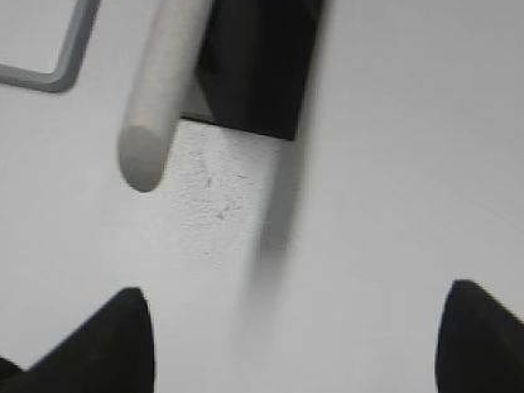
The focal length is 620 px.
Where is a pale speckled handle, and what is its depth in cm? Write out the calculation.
Position in the image: (179, 24)
Edges: (145, 47), (195, 62)
Size in pixels = √((195 - 145)² + (62 - 47)²) = 52 px
True size ≈ 1.9 cm
Depth = focal length × true size / size in pixels = 620 × 1.9 / 52 = 22.7 cm
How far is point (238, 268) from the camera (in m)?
0.36
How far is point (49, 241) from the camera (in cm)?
36.6
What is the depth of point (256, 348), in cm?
35.0
